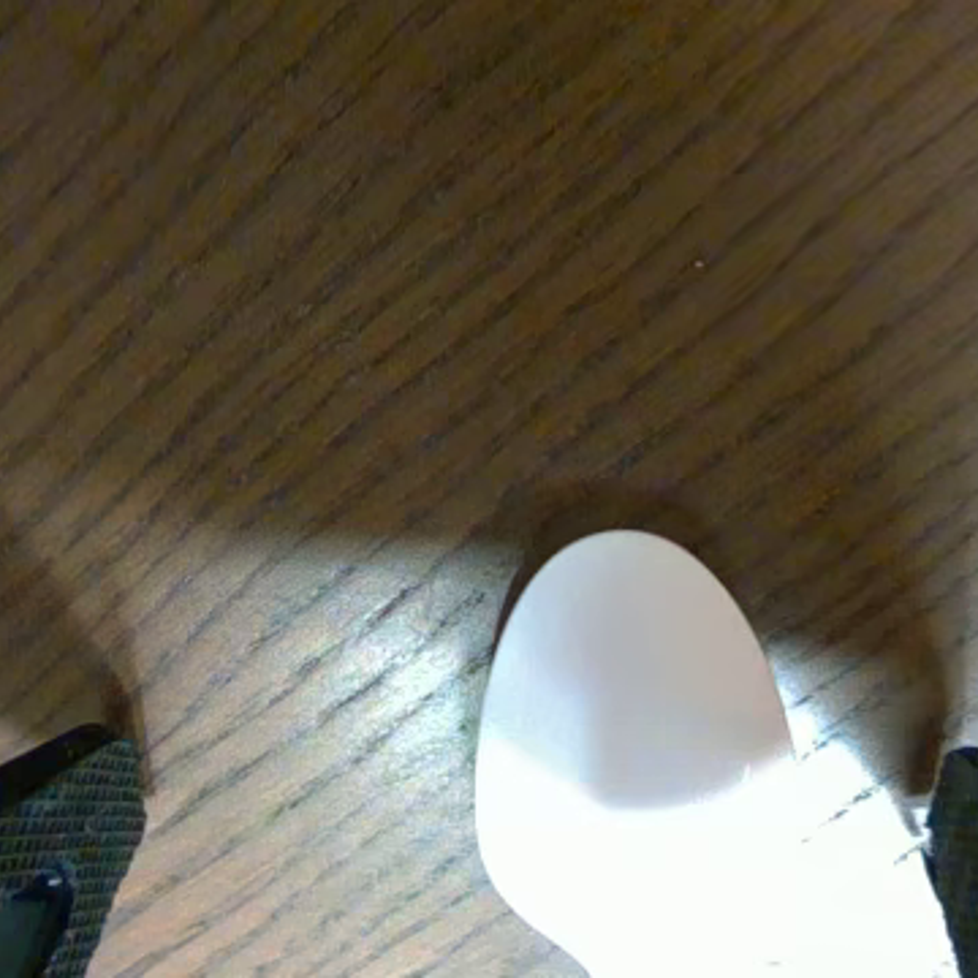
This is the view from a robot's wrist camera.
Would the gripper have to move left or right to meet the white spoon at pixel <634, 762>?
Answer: right
